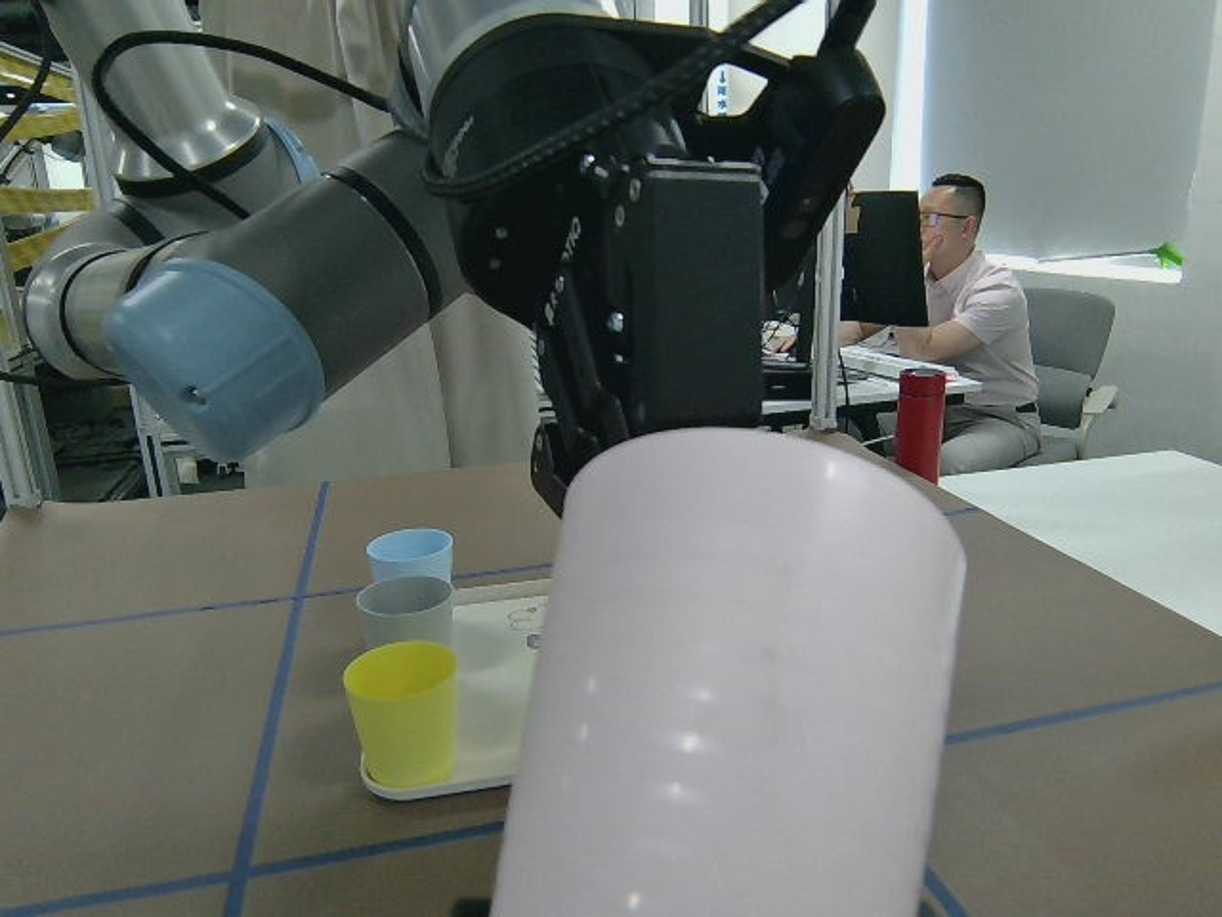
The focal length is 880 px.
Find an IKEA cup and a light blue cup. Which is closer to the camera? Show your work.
IKEA cup: pixel (388, 692), depth ≈ 63.0 cm
Light blue cup: pixel (409, 553), depth ≈ 83.4 cm
Comparison: 63.0 < 83.4
Closer: IKEA cup
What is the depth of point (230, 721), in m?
0.700
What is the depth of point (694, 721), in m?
0.140
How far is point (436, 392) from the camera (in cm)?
184.9
